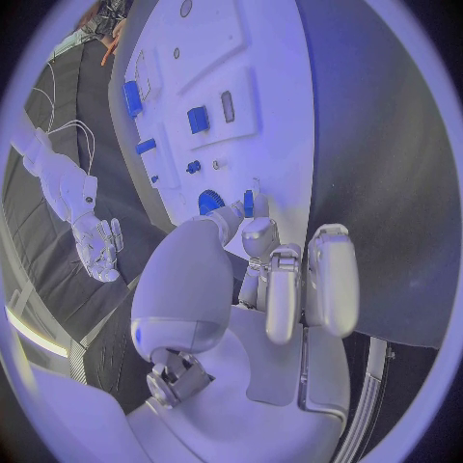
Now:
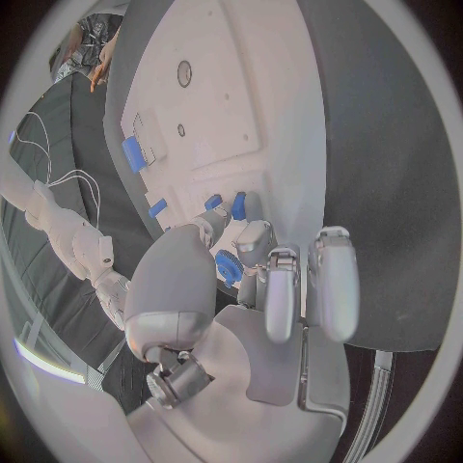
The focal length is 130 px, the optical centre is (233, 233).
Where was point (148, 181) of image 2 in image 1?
[142, 130]
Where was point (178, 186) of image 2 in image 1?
[168, 120]
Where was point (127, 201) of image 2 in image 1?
[124, 171]
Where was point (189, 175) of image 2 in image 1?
[179, 101]
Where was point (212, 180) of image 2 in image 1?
[199, 94]
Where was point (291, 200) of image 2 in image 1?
[278, 95]
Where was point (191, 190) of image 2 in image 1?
[179, 117]
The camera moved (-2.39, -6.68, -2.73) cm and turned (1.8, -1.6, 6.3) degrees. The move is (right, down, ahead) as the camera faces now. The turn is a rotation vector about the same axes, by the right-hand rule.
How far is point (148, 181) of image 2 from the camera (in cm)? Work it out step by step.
Same point in image 1: (142, 130)
Lens distortion: too large to triangulate
Estimated depth ≈ 27.7 cm
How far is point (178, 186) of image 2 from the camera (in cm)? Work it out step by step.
Same point in image 1: (168, 120)
Lens distortion: too large to triangulate
Estimated depth ≈ 20.3 cm
